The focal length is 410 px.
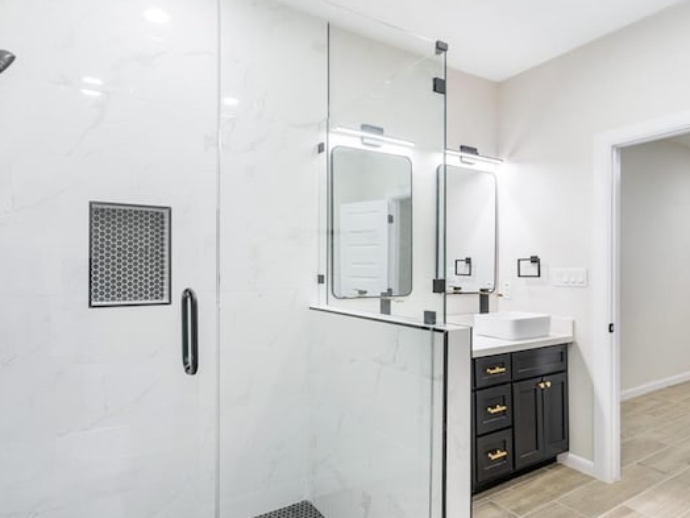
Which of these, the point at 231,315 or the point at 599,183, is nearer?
the point at 231,315

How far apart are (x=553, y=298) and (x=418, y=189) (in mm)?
1727

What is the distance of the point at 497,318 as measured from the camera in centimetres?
261

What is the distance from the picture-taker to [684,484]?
2447 millimetres

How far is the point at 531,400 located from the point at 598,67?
6.75ft

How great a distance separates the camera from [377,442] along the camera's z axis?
169 cm

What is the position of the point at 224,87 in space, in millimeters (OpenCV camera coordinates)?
(-559, -790, 1890)

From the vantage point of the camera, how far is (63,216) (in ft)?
4.98

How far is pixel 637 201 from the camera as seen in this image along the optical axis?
417cm

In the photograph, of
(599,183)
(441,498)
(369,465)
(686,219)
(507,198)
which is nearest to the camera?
(441,498)

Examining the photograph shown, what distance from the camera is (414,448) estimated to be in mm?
1514

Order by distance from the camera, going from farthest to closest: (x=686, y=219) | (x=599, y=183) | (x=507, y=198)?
(x=686, y=219), (x=507, y=198), (x=599, y=183)

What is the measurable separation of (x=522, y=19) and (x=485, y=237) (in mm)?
1378

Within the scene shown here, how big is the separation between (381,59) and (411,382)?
181cm

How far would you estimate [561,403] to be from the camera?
8.83ft

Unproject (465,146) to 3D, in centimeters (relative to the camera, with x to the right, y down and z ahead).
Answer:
(85, -80, 303)

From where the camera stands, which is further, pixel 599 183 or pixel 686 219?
pixel 686 219

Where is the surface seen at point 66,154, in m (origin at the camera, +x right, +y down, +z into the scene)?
(-1.07, -0.40, 1.53)

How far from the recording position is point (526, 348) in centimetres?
250

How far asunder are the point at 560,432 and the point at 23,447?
9.32 feet

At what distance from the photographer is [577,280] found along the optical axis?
270cm

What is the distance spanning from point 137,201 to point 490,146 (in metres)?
2.54

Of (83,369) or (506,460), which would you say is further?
(506,460)
